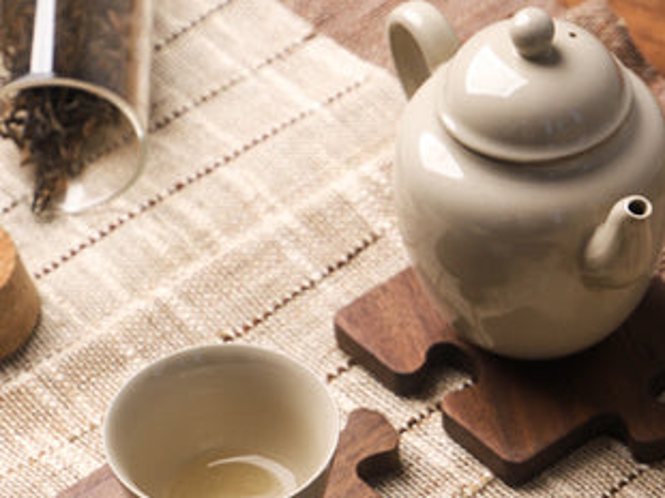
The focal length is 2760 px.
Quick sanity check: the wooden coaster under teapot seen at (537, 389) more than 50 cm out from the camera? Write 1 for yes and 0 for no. 1
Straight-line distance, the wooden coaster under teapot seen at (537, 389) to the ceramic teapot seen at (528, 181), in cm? approximately 7.7 cm
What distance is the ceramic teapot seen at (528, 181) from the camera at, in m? approximately 0.755 m
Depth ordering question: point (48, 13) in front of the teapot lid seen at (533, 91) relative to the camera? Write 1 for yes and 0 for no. 0
